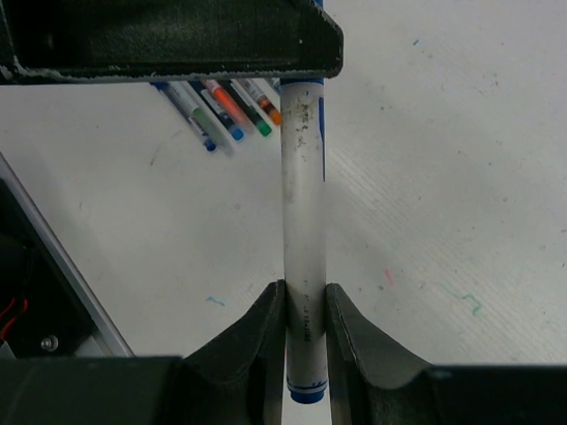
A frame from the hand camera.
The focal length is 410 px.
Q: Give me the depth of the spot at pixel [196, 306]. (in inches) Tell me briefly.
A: Seen from the camera, the spot at pixel [196, 306] lies at a depth of 13.2in.
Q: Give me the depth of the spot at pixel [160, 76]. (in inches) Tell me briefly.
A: Seen from the camera, the spot at pixel [160, 76] lies at a depth of 4.3in.
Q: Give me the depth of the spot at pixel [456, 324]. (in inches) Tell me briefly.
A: Seen from the camera, the spot at pixel [456, 324] lies at a depth of 10.9in.
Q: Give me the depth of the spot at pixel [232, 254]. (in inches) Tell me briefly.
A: Seen from the camera, the spot at pixel [232, 254] lies at a depth of 13.3in.
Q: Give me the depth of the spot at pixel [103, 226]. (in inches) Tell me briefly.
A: Seen from the camera, the spot at pixel [103, 226] lies at a depth of 14.9in.
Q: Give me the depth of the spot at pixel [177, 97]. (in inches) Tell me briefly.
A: Seen from the camera, the spot at pixel [177, 97] lies at a depth of 15.2in.
